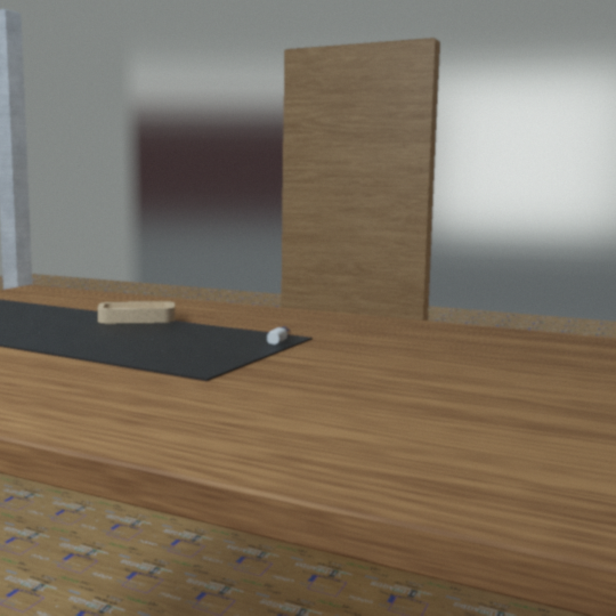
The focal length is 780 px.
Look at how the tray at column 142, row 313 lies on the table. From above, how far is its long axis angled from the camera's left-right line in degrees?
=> Roughly 10°.
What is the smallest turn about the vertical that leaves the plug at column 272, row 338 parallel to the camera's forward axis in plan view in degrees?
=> Roughly 18°.
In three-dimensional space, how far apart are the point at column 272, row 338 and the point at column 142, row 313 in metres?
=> Roughly 0.192m.
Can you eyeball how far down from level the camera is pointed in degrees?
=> Roughly 10°.
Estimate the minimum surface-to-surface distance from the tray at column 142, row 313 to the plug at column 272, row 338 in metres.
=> Roughly 0.154m.
